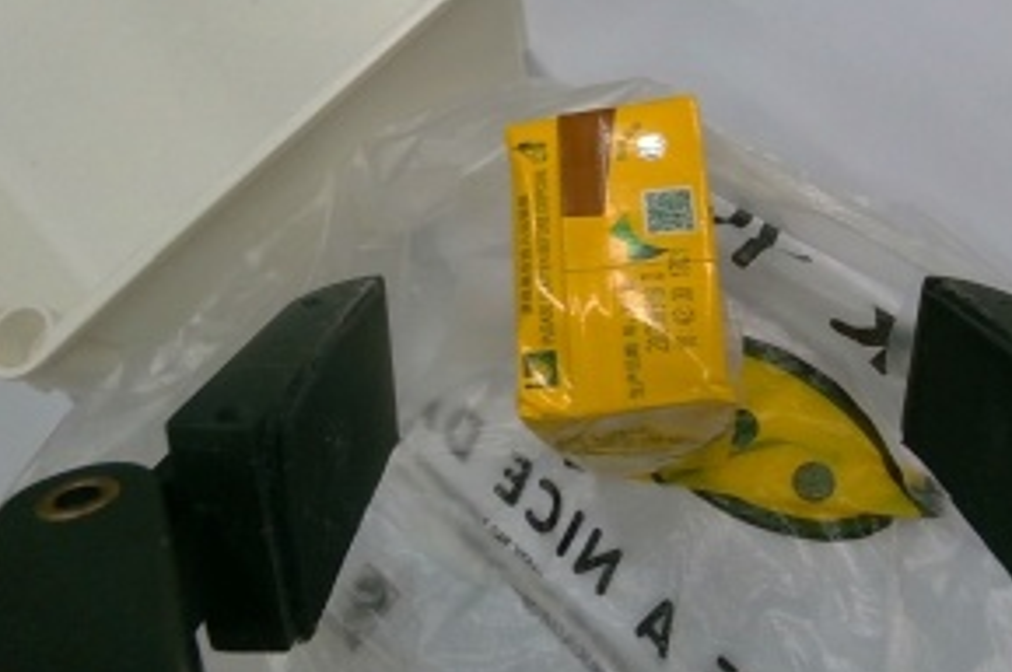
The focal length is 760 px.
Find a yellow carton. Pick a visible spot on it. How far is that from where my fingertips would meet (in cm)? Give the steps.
Where the fingertips would meet: pixel (668, 344), depth ≈ 11.2 cm
Yellow carton: pixel (628, 397), depth ≈ 13.6 cm
Ahead = object depth − fingertip depth = 13.6 − 11.2 = 2.4 cm
Right of the fingertips ≈ -0.5 cm
Down from the fingertips ≈ 1.1 cm
Straight-line distance = √(ahead² + right² + down²) = √(2.4² + (-0.5)² + 1.1²) = 2.7 cm
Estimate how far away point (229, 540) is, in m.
0.07
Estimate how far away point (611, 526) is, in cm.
23.2
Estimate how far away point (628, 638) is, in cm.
22.1
